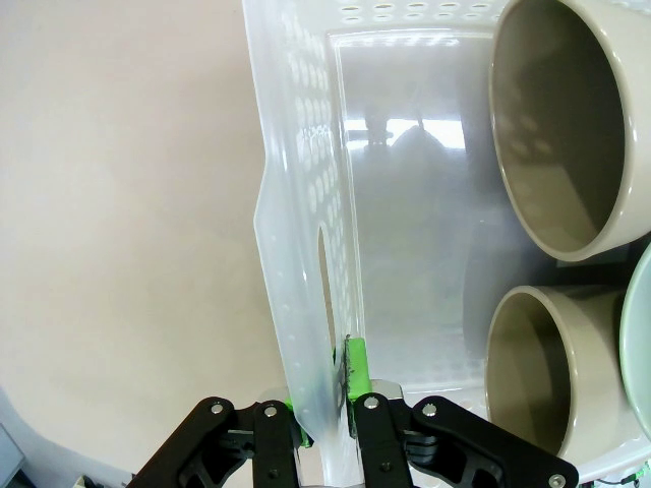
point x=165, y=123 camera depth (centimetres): 15.9
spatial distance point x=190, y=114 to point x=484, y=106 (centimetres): 13.5
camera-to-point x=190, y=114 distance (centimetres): 15.7
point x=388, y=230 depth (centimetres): 16.8
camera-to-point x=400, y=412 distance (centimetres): 9.7
